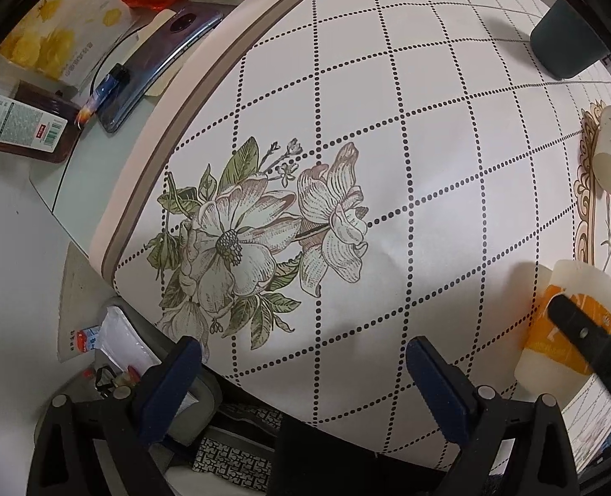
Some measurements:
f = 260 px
1. Find the depth of the spot at (246, 271).
A. 15.8cm B. 8.7cm
A. 15.8cm
2. How far does the spot at (501, 136) sit from the spot at (421, 462)?
A. 57.4cm B. 26.7cm
B. 26.7cm
3. Which is closest to the camera between the spot at (238, 464) and the spot at (393, 241)?
A. the spot at (238, 464) B. the spot at (393, 241)
B. the spot at (393, 241)
4. Is it more than 6cm from the camera to the spot at (501, 136)?
A. Yes B. No
A. Yes
5. For the log: distance between the spot at (393, 241) and the spot at (246, 271)?
A. 17.7cm B. 9.2cm
B. 9.2cm
6. Could you tell me how far apart the spot at (193, 275) and the spot at (238, 464) really are?
A. 7.4cm B. 29.6cm C. 59.1cm D. 14.8cm
C. 59.1cm
